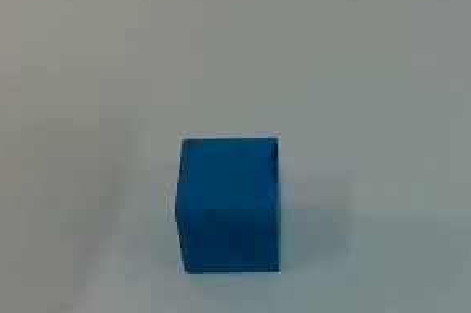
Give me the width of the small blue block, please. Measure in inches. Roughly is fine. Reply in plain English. From the image, the width of the small blue block is estimated at 2 inches.
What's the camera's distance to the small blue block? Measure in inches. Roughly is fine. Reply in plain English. The range from the camera to the small blue block is 18 inches.
